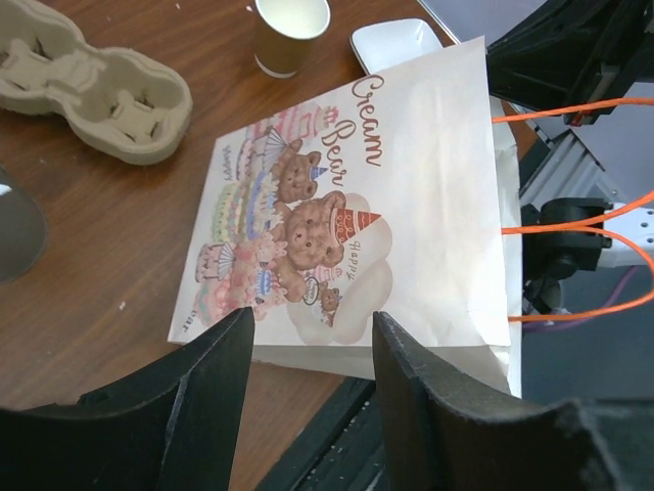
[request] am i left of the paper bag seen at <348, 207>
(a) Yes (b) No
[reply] a
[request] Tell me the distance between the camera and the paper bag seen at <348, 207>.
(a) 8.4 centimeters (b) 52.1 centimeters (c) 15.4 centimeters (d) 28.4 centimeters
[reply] d
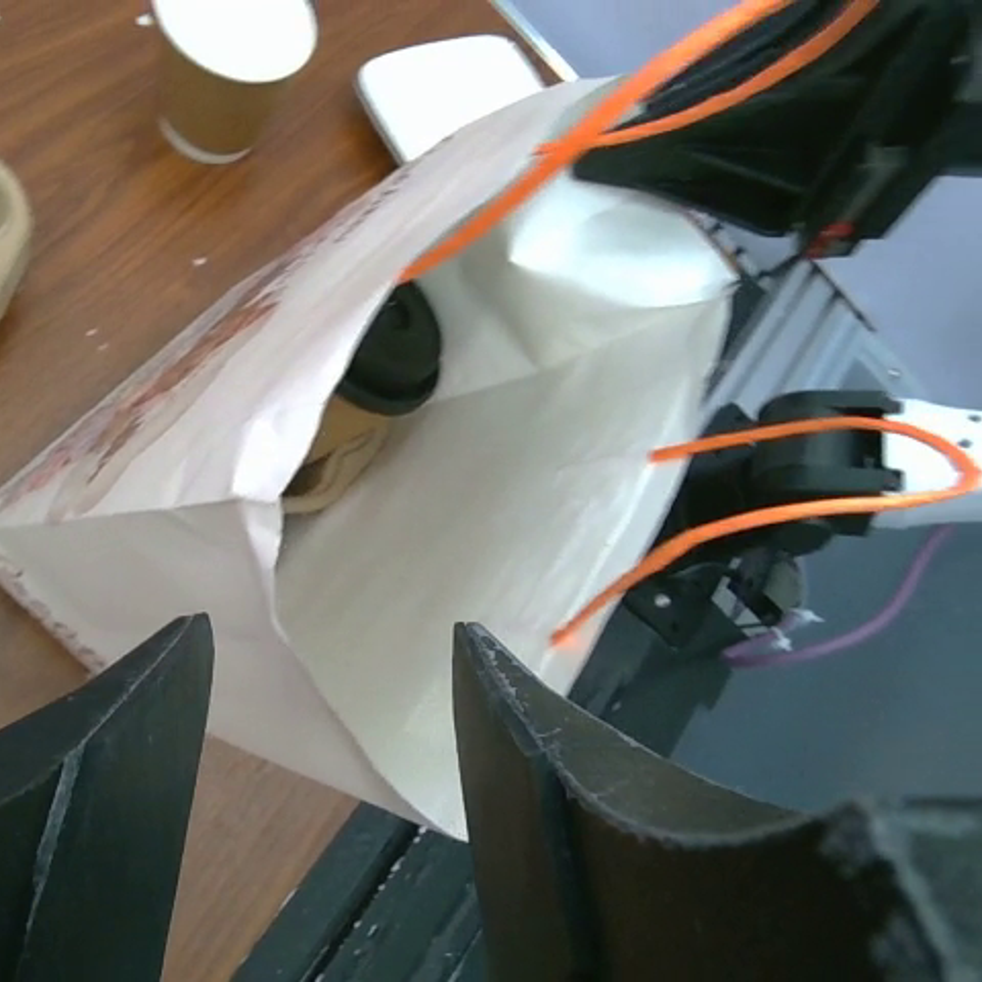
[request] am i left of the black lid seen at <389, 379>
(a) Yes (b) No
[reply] a
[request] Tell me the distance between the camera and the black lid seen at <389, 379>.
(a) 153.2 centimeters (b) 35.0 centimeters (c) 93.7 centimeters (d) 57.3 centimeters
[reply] b
